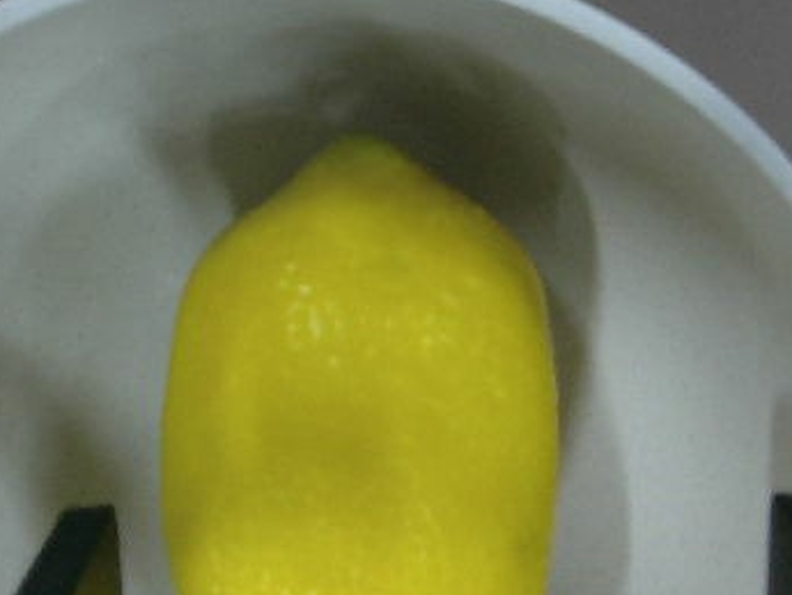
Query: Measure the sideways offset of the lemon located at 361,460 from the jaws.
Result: 1.1 cm to the left.
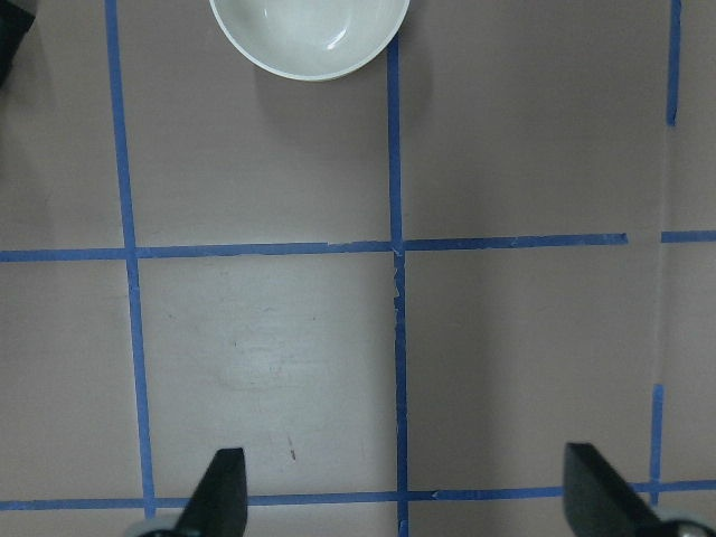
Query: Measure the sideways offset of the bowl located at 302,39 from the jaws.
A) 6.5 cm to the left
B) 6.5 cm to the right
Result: A) 6.5 cm to the left
